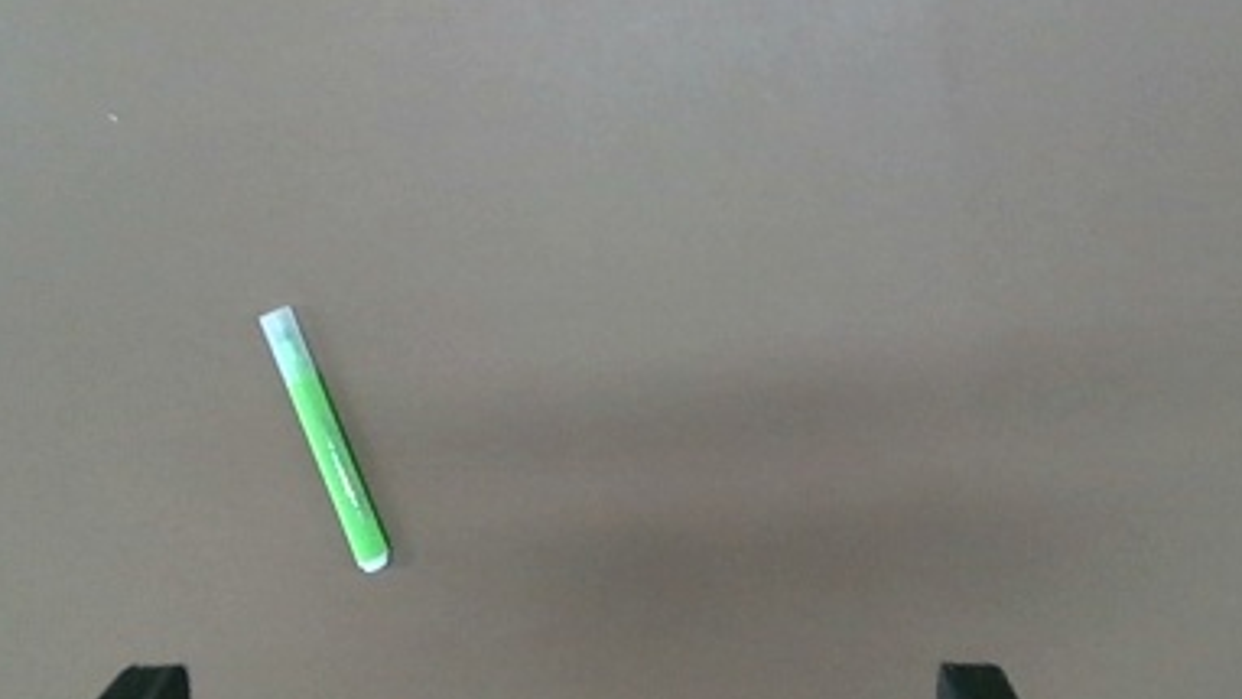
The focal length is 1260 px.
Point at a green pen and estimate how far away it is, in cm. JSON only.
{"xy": [287, 339], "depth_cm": 59.5}
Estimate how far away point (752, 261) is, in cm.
57.5
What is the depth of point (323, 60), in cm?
58.5
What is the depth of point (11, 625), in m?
0.626
